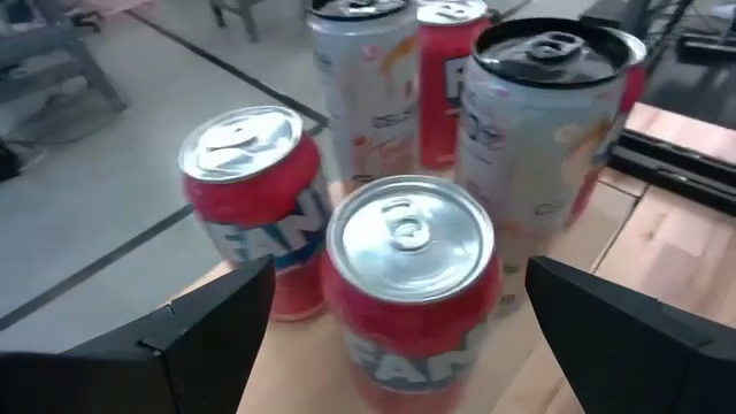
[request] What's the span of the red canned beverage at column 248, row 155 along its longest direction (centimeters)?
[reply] 12
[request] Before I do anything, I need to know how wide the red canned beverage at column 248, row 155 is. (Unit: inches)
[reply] 2
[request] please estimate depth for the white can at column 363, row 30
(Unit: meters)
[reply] 0.17
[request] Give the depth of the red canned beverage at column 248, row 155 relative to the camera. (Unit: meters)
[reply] 0.16
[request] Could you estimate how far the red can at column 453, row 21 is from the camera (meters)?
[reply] 0.24
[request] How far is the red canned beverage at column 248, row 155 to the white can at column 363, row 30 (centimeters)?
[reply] 8
